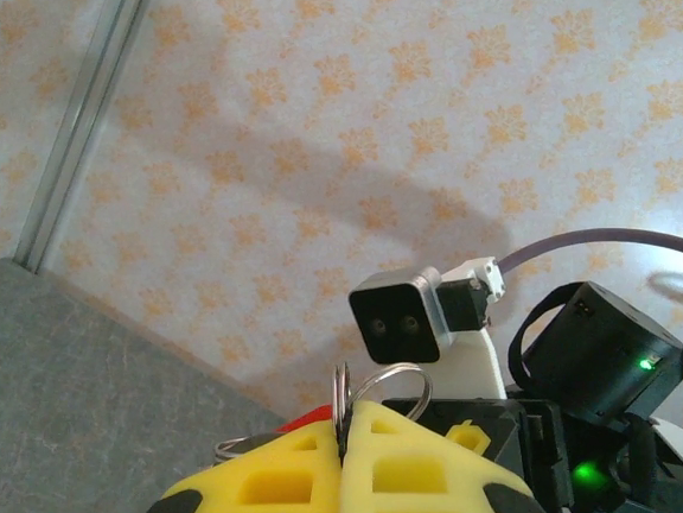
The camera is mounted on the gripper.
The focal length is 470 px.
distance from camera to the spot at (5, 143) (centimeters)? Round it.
55 cm
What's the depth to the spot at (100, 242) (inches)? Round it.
28 in
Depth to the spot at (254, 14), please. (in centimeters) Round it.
59 cm
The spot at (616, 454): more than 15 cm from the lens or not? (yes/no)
Yes
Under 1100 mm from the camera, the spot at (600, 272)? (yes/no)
Yes
